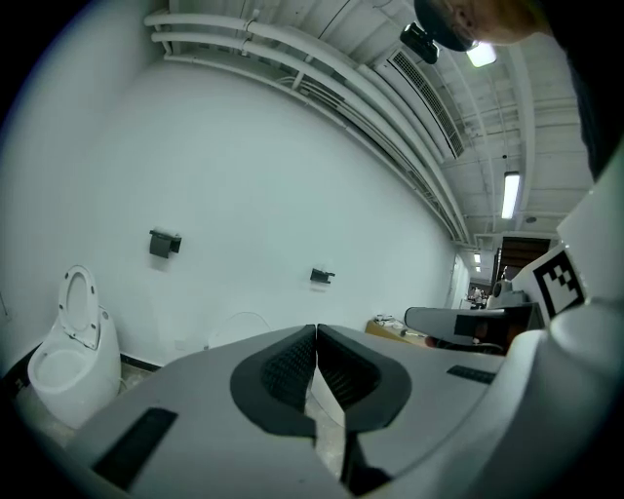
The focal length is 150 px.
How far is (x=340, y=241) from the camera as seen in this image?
4.252 feet

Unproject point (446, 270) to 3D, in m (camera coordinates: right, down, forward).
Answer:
(3.230, 0.473, 2.897)

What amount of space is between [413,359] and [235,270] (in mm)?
1039

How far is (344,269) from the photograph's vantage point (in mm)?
1341

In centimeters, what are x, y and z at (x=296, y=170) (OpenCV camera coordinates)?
(-13.4, -63.1, 105.8)

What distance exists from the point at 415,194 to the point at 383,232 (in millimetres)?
1091

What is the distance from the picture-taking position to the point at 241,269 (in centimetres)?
93.4

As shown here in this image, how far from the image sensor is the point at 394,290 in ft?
5.758

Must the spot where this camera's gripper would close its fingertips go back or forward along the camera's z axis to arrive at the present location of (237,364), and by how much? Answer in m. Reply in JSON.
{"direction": "back", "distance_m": 0.051}

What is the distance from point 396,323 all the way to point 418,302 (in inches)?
44.06

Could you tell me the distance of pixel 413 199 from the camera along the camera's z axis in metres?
1.903

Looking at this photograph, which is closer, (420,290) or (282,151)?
(282,151)

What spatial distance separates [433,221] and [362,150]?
6.673ft

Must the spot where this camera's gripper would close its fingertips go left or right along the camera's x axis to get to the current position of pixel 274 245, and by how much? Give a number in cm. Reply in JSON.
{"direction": "left", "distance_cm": 29.0}

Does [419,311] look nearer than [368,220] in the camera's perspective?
Yes

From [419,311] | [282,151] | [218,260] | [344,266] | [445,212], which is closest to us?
[419,311]

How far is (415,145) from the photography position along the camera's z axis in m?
1.144

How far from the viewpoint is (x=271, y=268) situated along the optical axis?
1.032 m

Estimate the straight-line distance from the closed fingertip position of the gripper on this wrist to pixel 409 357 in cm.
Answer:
6.6

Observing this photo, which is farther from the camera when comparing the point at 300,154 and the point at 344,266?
the point at 344,266

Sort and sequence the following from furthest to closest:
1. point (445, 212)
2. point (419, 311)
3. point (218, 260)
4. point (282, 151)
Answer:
point (445, 212) > point (282, 151) > point (218, 260) > point (419, 311)

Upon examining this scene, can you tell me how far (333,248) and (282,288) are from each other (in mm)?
550

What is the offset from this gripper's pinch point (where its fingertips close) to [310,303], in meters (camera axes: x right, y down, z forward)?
(-0.038, 0.388, 1.089)

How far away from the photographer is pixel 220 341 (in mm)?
604

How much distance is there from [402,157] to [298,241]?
1.599m

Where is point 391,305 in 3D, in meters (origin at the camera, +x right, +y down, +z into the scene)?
(1.018, 0.718, 1.753)

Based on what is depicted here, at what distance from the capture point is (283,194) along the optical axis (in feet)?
3.373
